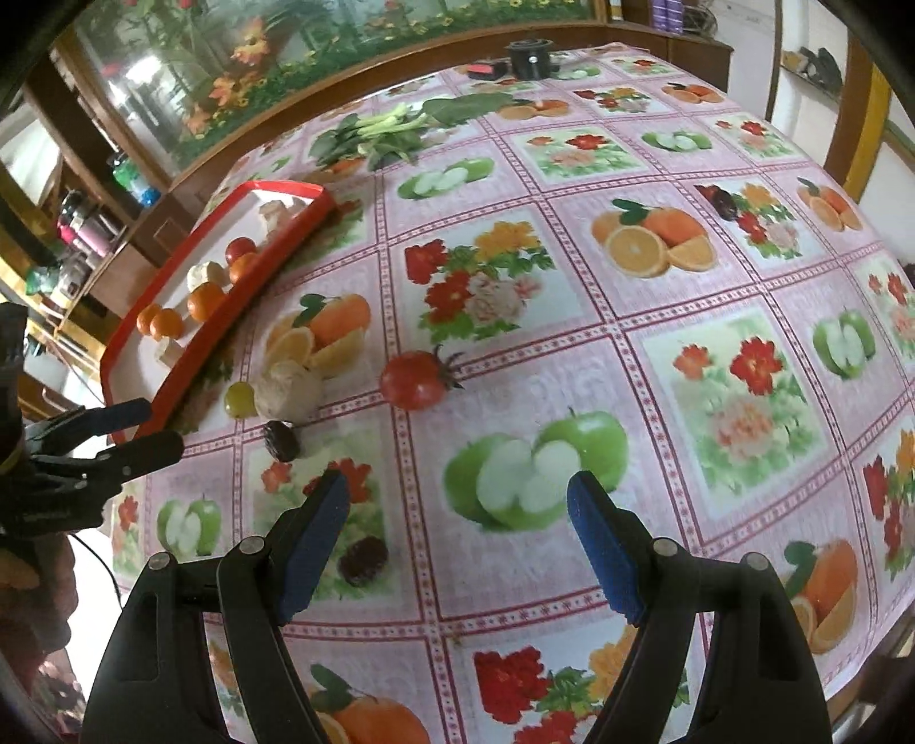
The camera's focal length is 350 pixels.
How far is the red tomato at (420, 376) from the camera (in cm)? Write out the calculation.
Physical span: about 2.8 cm
Opposite edges: (419, 349), (423, 409)
Apparent span = sqrt((423 - 419)^2 + (409 - 349)^2) = 60 px
Distance = focal length * physical span / apparent span = 350 * 2.8 / 60 = 16.3 cm
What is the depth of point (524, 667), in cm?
11.1
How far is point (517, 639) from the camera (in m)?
0.118
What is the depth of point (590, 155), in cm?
24.1
